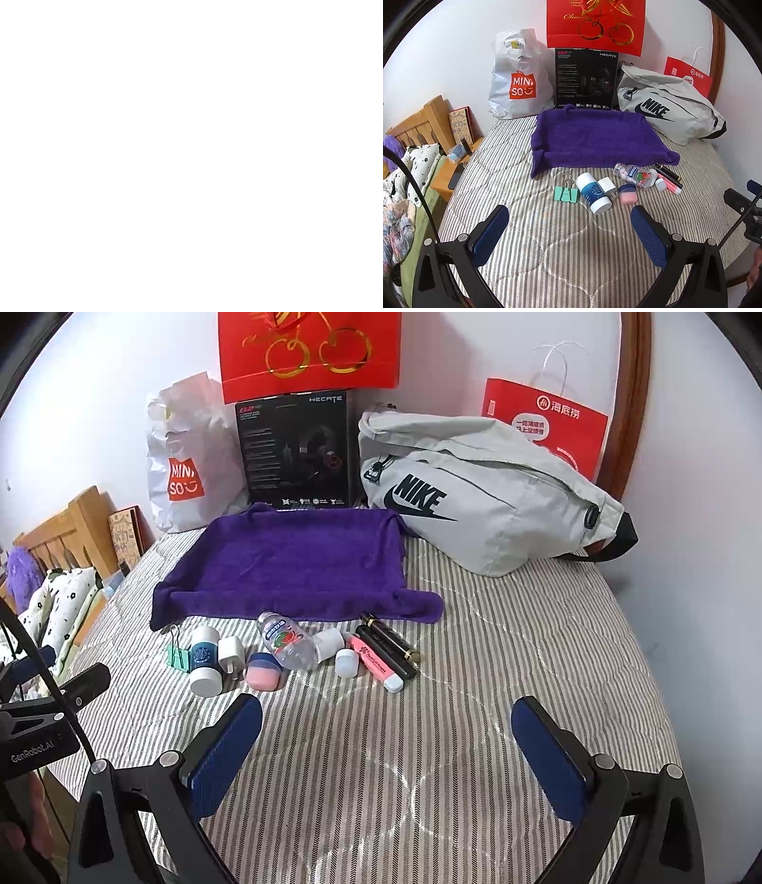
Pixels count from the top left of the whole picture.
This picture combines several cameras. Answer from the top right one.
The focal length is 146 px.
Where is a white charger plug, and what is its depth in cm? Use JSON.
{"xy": [607, 186], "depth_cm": 26.1}
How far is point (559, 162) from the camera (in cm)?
31.6
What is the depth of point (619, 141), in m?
0.385
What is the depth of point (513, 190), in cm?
28.4
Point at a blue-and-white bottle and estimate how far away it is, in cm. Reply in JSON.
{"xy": [593, 193], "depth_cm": 24.2}
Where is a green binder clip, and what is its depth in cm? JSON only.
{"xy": [567, 193], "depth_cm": 26.6}
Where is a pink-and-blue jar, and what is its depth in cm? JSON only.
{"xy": [628, 193], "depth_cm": 25.7}
